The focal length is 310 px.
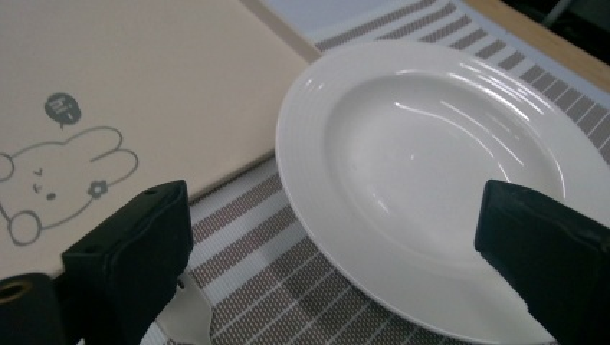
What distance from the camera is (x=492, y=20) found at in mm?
371

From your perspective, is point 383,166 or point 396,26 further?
point 396,26

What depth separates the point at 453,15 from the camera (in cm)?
34.7

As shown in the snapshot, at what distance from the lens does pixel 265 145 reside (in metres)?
0.215

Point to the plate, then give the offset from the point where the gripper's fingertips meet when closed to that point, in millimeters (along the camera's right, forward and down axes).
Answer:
(438, 178), offset (82, 100, -2)

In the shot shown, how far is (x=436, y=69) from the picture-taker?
9.41 inches

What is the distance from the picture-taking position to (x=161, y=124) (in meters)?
0.214

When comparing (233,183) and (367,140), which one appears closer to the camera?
(233,183)

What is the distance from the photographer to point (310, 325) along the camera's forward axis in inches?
6.29

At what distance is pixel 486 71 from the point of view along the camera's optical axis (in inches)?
9.44

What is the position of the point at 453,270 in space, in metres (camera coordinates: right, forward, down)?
(0.080, 0.166, 0.053)

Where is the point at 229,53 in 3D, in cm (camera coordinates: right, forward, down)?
(-6.3, 26.2, -9.9)

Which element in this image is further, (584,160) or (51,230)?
(584,160)

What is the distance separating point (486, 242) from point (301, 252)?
0.365ft

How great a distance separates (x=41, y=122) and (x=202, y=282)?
0.154m

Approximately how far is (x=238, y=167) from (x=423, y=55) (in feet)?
0.548

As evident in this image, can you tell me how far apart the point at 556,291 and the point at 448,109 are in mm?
194

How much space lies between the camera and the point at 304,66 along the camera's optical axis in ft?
0.861
